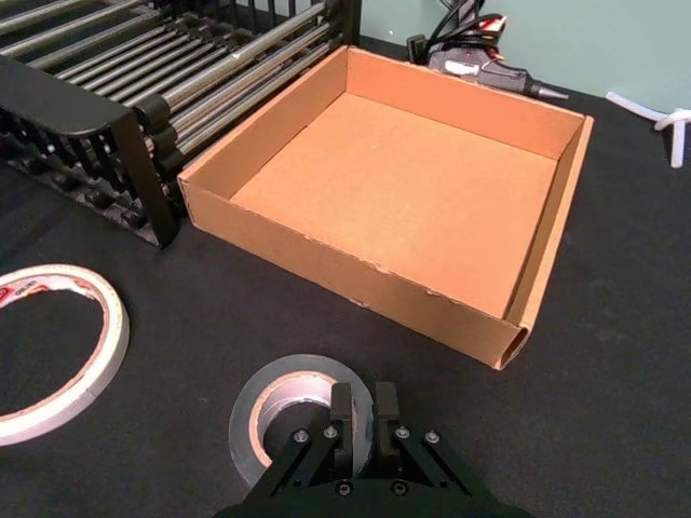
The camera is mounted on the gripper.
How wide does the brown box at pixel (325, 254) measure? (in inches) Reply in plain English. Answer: Edge to edge, the brown box at pixel (325, 254) spans 7.9 in.
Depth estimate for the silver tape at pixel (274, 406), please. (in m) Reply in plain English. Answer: Looking through the camera, the silver tape at pixel (274, 406) is about 0.194 m away.
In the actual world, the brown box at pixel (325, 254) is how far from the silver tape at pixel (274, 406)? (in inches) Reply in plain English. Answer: The vector from the brown box at pixel (325, 254) to the silver tape at pixel (274, 406) has a length of 3.0 in.
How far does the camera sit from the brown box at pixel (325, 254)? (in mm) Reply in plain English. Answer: Looking through the camera, the brown box at pixel (325, 254) is about 218 mm away.
